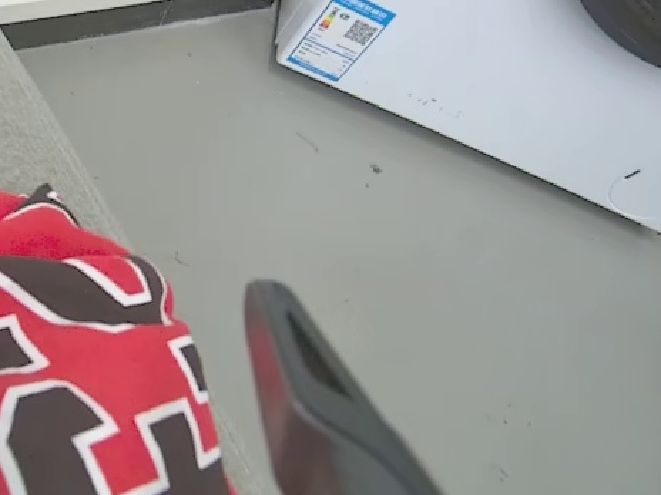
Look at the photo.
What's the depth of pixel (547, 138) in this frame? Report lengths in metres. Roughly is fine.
Maybe 1.00 metres.

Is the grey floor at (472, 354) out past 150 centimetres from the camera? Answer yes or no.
No.

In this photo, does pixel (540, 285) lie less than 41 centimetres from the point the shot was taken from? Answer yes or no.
No.

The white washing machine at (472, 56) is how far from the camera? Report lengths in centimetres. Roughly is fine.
Somewhere near 87 centimetres.

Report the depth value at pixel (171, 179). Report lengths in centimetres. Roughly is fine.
Somewhere near 71 centimetres.

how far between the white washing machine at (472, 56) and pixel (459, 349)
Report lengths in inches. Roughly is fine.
approx 13 inches

